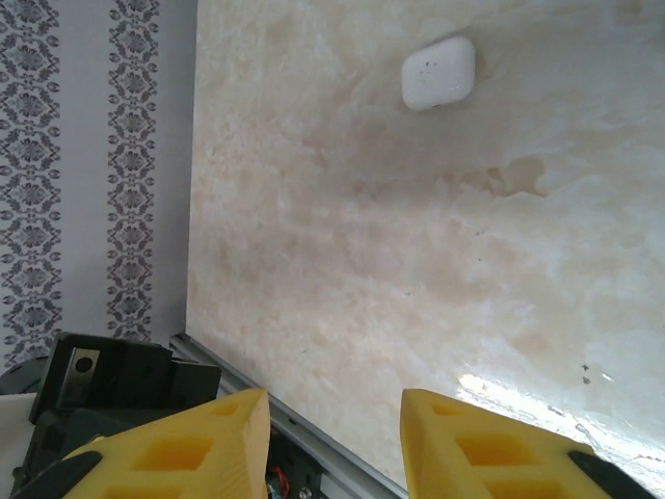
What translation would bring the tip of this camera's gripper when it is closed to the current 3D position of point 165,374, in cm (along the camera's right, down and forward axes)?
(-7.3, 1.7, 8.2)

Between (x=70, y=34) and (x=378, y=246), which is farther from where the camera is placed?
(x=70, y=34)

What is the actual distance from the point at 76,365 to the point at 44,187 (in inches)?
21.24

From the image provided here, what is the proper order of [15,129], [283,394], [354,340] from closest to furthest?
[354,340] → [283,394] → [15,129]

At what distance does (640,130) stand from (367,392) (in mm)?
296

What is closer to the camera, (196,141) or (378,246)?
(378,246)

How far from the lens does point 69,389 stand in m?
0.156

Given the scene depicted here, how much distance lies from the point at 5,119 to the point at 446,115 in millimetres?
570

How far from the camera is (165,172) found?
2.256 feet

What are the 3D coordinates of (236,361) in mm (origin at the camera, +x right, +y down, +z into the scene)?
(-135, 150, 571)

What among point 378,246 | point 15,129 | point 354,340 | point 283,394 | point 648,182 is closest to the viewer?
point 648,182

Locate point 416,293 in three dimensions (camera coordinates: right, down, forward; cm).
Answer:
(7.0, 3.4, 34.6)

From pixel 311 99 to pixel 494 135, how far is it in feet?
0.698

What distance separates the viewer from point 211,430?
7.1 centimetres

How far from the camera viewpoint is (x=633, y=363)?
0.236 metres

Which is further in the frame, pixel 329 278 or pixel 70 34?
pixel 70 34

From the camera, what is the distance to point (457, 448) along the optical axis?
0.213 ft

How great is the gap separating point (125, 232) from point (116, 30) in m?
0.304

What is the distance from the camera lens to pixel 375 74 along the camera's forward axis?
0.368 m

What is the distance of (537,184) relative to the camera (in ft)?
0.889

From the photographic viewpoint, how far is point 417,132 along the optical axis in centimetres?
33.8

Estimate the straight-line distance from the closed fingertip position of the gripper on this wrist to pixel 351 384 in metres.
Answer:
0.328

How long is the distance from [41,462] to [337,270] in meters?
0.301

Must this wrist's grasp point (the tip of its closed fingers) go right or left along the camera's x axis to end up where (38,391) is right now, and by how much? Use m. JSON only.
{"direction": "left", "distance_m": 0.114}

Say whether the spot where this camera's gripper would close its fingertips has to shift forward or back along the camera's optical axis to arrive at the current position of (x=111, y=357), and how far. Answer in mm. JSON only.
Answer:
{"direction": "forward", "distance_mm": 73}

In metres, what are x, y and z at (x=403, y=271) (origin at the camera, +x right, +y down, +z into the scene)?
(0.061, 0.015, 0.354)

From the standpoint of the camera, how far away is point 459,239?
315mm
